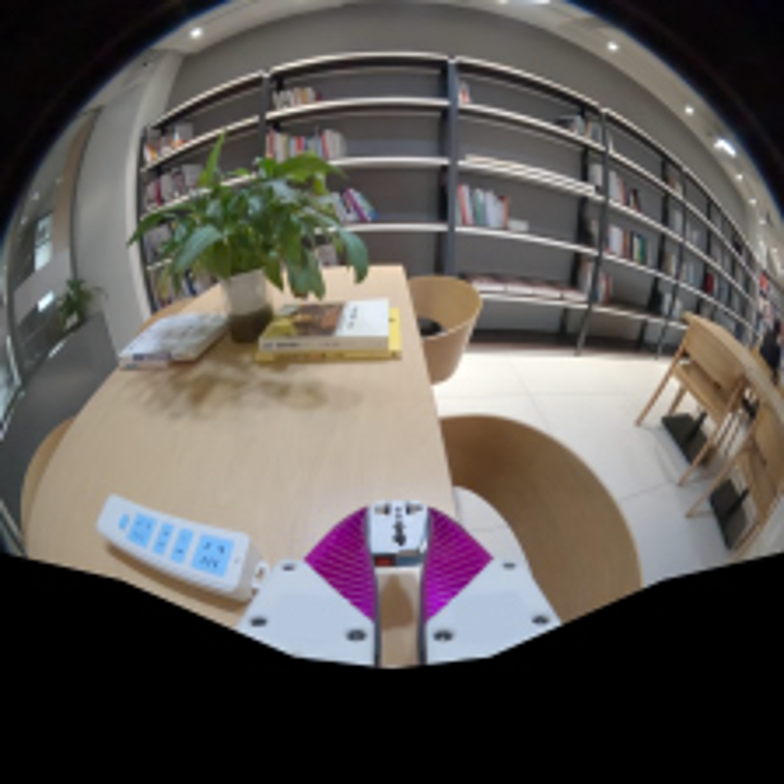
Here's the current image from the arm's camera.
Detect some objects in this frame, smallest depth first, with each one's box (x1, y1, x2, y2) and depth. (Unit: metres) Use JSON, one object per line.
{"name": "white power strip", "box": [98, 494, 266, 602], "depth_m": 0.175}
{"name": "wooden chair", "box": [441, 416, 640, 623], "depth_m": 0.271}
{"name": "green potted plant", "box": [130, 133, 368, 343], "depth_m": 0.355}
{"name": "book", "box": [256, 308, 402, 364], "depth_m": 0.463}
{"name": "book", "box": [259, 298, 388, 354], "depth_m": 0.479}
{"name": "book", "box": [119, 315, 228, 368], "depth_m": 0.501}
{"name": "wooden chair", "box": [410, 276, 483, 385], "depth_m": 0.897}
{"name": "book", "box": [466, 273, 508, 294], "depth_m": 1.775}

